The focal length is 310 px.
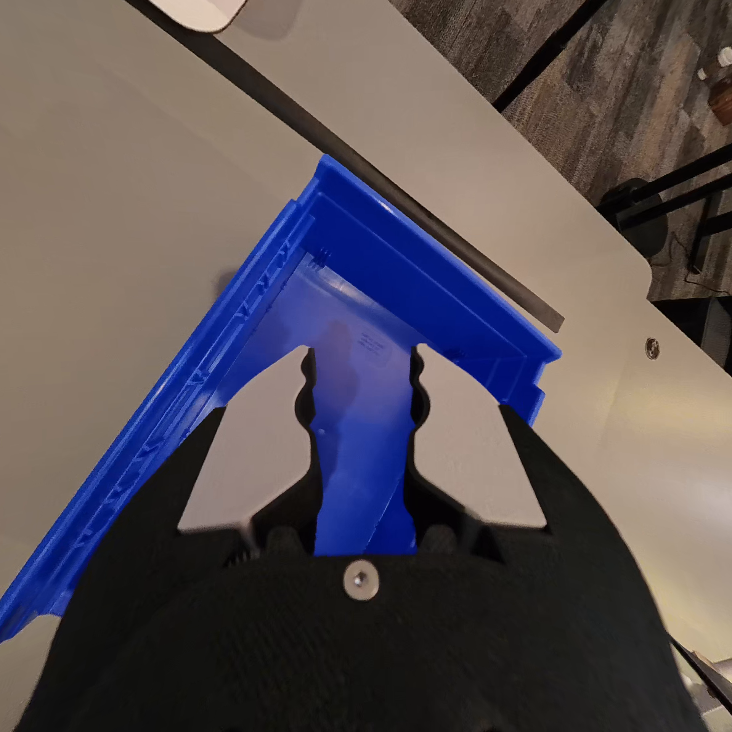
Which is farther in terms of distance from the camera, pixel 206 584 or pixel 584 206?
pixel 584 206

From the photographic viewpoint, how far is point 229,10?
25.0 centimetres

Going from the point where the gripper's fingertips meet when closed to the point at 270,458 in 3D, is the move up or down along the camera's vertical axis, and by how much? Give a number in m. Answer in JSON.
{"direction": "down", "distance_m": 0.029}

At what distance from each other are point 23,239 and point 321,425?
0.244 meters

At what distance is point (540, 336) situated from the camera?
223 mm

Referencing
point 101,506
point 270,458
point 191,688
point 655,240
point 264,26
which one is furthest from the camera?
point 655,240

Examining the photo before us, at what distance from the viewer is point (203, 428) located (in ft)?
0.282

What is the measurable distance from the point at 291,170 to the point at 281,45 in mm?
109

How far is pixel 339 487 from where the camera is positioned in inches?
10.74

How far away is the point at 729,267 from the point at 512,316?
8.727 feet

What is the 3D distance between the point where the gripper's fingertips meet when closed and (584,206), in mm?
419

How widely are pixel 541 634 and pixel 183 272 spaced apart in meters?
0.279

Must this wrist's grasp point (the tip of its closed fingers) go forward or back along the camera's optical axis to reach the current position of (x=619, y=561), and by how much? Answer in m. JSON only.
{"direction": "back", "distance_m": 0.089}

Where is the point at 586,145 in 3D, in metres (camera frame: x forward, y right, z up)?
(1.441, 1.036, 1.036)

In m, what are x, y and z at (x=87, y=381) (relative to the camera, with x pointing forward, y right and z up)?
(0.217, -0.196, -0.011)

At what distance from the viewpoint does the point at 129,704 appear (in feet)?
0.126

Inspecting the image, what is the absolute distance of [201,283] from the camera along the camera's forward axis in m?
0.243

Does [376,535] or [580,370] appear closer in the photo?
[376,535]

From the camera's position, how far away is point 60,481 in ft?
0.690

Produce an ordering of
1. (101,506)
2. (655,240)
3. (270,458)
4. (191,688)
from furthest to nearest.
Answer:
(655,240) → (101,506) → (270,458) → (191,688)

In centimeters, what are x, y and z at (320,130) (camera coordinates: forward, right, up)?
(27.8, -4.1, 21.3)

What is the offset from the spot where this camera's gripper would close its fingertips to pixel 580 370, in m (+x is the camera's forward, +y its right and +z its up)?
(0.236, 0.268, -0.012)

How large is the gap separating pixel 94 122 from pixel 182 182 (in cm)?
6.4

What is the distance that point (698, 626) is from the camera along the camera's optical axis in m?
0.500

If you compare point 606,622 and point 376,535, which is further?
point 376,535

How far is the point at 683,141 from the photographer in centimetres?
170.2

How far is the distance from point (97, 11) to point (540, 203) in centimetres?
43.2
